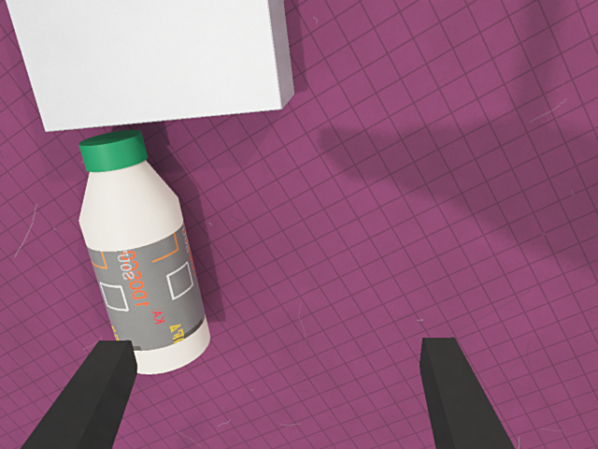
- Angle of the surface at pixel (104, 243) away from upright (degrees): 80
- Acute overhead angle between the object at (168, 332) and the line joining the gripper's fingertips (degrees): 84
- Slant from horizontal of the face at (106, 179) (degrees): 27
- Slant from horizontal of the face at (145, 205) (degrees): 54
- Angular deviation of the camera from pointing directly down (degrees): 25
